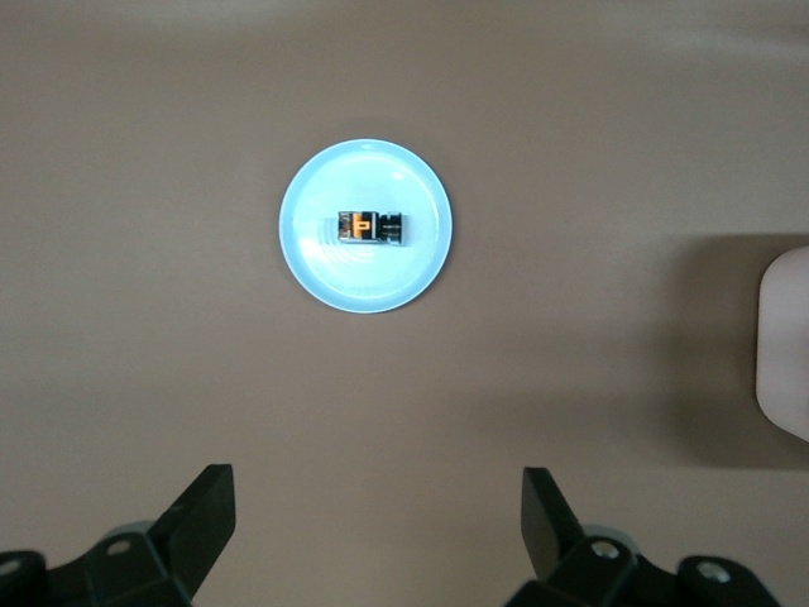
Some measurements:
To line the gripper up with the light blue plate at <360, 173>, it should move 43 mm left and 177 mm up.
The along-axis distance from the fingertips to the light blue plate at <360, 173> works out to 389 mm.
